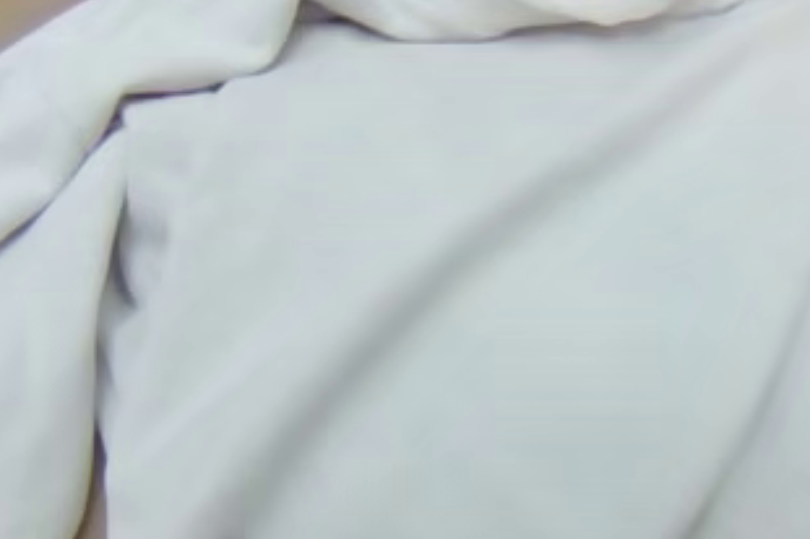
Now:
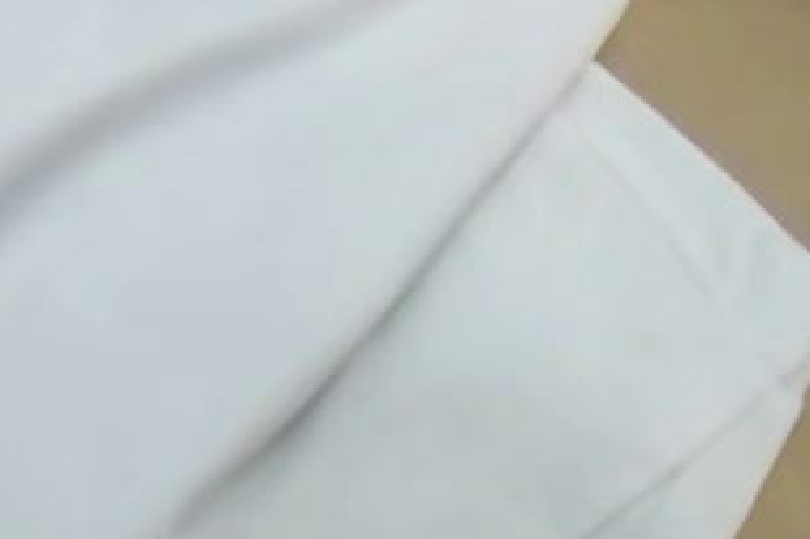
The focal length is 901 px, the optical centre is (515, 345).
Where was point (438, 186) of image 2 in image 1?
[779, 278]
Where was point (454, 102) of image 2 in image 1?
[775, 191]
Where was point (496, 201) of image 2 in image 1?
out of view
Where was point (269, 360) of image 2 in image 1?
[659, 467]
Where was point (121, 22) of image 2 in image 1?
[449, 148]
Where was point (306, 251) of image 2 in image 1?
[673, 357]
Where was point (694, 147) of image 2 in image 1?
out of view
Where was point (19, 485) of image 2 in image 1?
out of view
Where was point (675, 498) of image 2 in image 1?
out of view
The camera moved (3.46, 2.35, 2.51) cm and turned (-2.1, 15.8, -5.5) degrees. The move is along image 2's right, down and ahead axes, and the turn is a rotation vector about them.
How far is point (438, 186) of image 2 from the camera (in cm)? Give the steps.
Same point in image 1: (779, 278)
Lens distortion: too large to triangulate
Depth: about 30.1 cm
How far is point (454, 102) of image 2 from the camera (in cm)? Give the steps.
Same point in image 1: (775, 191)
Lens distortion: too large to triangulate
Depth: about 32.6 cm
